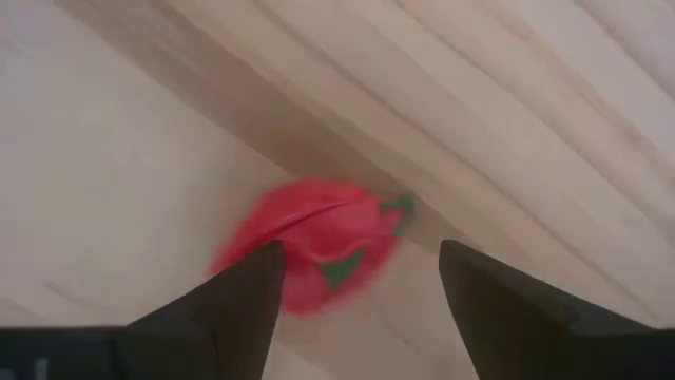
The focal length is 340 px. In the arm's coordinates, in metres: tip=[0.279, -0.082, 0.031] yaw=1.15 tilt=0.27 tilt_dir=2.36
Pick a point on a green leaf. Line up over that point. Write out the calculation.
Green leaf: at (341, 271)
Spot straight below the gripper: (355, 234)
Error right in the picture ≈ -0.005 m
Error up in the picture ≈ -0.016 m
Picture right, in the arm's axes = (cos(yaw), sin(yaw)) = (cos(1.15), sin(1.15)) = (0.408, 0.913)
Picture up, in the arm's axes = (-sin(yaw), cos(yaw)) = (-0.913, 0.408)
Move = error right * picture right + error up * picture up = -0.005 * (0.408, 0.913) + (-0.016) * (-0.913, 0.408) = (0.013, -0.011) m
Goal = tip + move = (0.279, -0.082) + (0.013, -0.011) = (0.292, -0.093) m
Length of the move = sqrt(0.013^2 + (-0.011)^2) = 0.017 m
Lined up before the move (within 0.02 m)? 0.017 < 0.02, so yes
